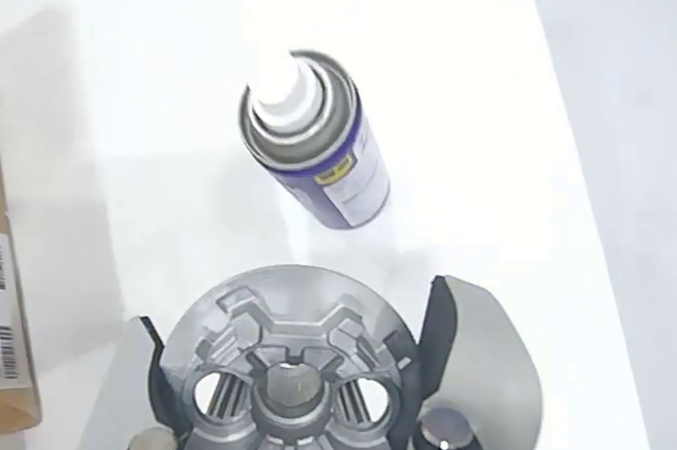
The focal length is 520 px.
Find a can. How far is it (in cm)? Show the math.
Location: (317, 156)
Opposite edges: (271, 177), (365, 114)
Apparent span = √((365 - 271)² + (177 - 114)²) = 113 px
Physical span ≈ 4.0 cm
Depth = focal length × physical span / apparent span = 520 × 4.0 / 113 = 18.4 cm
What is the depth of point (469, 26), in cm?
25.4
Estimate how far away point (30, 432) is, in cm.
32.4
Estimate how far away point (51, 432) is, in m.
0.319
